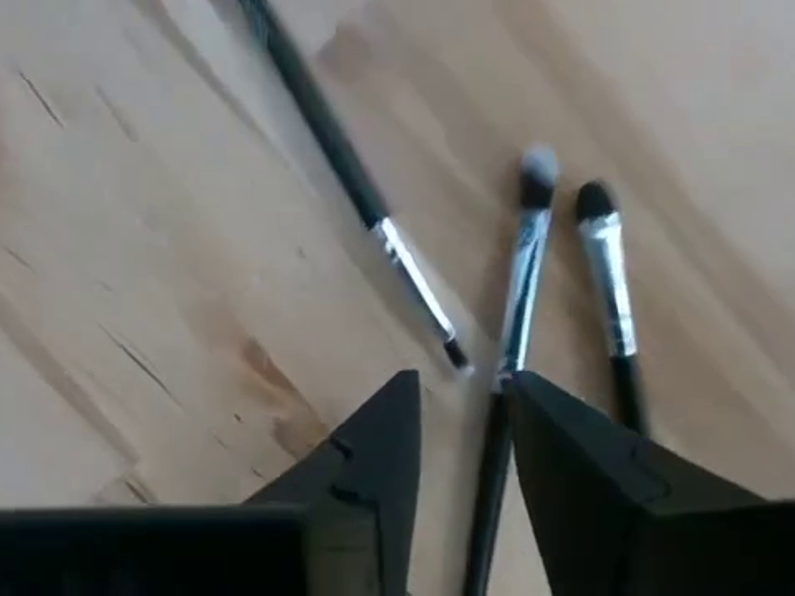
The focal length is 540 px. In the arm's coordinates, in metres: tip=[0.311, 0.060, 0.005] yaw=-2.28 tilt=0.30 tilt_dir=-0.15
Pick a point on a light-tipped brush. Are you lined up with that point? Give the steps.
Light-tipped brush: pixel (517, 272)
Going straight down, the gripper lands at: (477, 371)
Gap right in the image ≈ 0.008 m
Gap up in the image ≈ 0.023 m
Image right, in the arm's axes = (cos(yaw), sin(yaw)) = (cos(-2.28), sin(-2.28)) = (-0.651, -0.759)
Image up, in the arm's axes = (-sin(yaw), cos(yaw)) = (0.759, -0.651)
Move = gap right × image right + gap up × image up = 0.008 × (-0.651, -0.759) + 0.023 × (0.759, -0.651) = (0.012, -0.021) m
New position = tip + move = (0.311, 0.060) + (0.012, -0.021) = (0.323, 0.039) m
Distance to move = √(0.012² + (-0.021)²) = 0.024 m
Lined up (within 0.02 m)? 0.024 ≥ 0.02, so no
